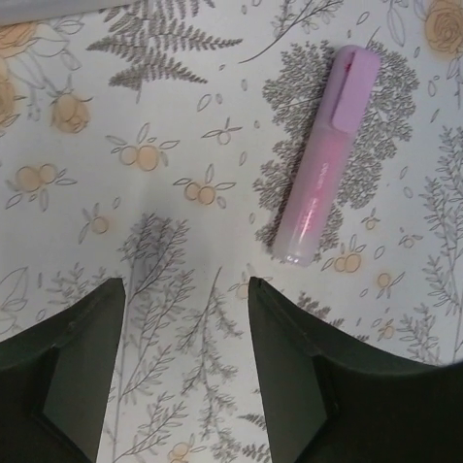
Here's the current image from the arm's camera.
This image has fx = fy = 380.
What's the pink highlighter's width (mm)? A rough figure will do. 22
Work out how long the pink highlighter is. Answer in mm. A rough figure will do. 114
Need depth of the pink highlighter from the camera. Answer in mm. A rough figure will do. 189
